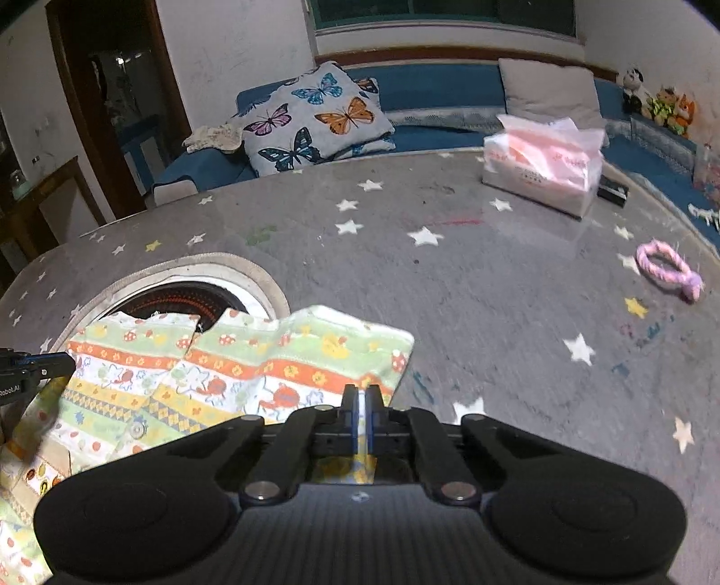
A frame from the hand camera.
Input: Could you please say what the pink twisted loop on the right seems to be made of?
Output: It seems to be made of soft fabric or yarn.
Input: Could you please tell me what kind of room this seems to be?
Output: A living room or lounge
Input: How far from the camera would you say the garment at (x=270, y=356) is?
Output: Somewhere near 20.3 cm.
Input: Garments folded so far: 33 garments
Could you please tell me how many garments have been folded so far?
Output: So far, 33 garments have been folded.
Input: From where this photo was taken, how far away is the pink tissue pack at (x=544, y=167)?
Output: Approximately 27.4 cm.
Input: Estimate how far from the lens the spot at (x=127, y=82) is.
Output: Maybe 234.6 cm.
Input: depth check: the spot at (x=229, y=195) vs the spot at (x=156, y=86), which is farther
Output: The spot at (x=156, y=86), it's more distant.
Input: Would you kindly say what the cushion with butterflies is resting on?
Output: The blue sofa
